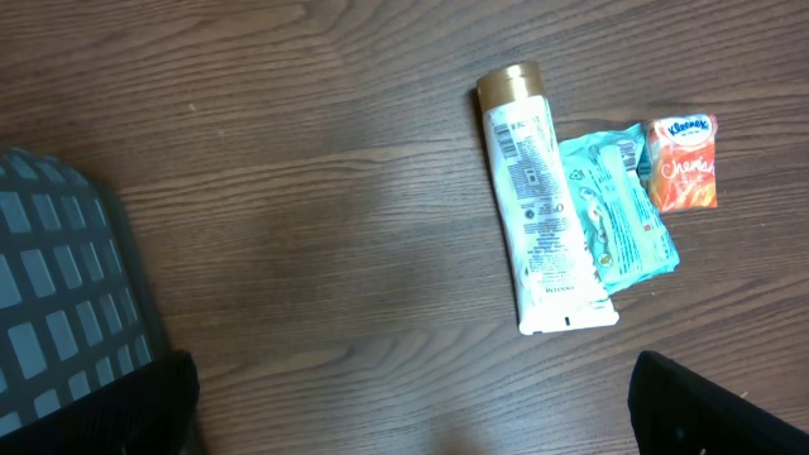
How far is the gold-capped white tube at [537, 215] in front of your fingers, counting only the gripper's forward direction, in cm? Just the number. 21.2
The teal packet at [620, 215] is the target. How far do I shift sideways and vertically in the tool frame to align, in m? 0.166 to the right; 0.058 down
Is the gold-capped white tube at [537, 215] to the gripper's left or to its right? right
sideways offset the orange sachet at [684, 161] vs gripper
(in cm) 21.2 to the right
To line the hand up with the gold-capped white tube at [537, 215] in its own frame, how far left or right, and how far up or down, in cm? 9.9 to the right; 5.5 down
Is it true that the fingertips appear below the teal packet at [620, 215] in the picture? yes
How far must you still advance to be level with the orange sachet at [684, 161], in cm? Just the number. 23.1
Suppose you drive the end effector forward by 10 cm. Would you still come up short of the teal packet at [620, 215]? yes
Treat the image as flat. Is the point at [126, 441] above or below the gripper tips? below
